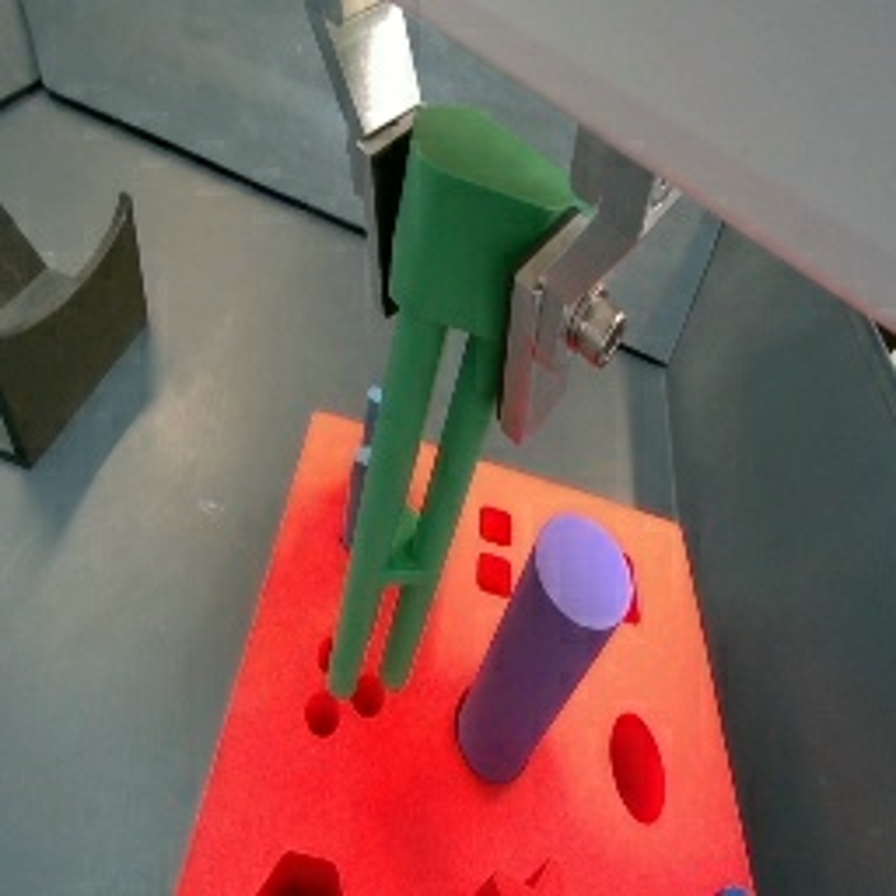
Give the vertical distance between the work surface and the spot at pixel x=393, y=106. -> 22.7 centimetres
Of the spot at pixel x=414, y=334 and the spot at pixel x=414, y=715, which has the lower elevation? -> the spot at pixel x=414, y=715
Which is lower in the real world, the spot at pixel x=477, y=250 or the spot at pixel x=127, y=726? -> the spot at pixel x=127, y=726
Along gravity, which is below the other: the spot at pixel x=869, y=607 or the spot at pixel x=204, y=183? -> the spot at pixel x=204, y=183
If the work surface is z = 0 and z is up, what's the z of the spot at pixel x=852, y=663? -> 8.8 centimetres
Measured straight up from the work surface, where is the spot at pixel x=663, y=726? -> 5.0 centimetres
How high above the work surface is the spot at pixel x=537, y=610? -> 14.1 centimetres
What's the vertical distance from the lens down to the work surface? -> 28.0 centimetres
